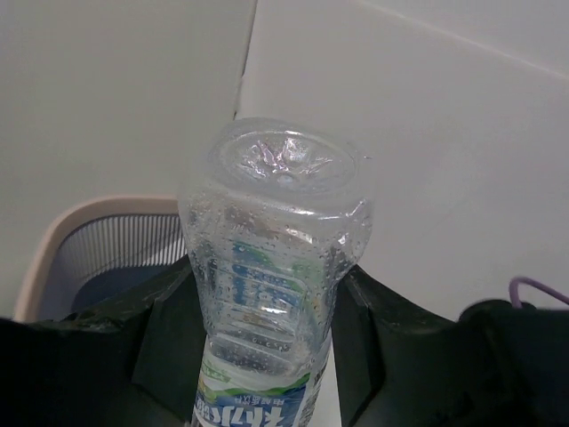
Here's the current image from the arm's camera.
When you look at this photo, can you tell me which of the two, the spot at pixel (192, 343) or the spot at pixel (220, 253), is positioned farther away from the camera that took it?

spot at pixel (220, 253)

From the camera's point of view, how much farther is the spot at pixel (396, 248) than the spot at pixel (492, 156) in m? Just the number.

0.157

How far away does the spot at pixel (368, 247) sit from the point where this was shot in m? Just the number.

0.750

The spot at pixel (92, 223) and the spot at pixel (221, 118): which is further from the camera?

spot at pixel (221, 118)

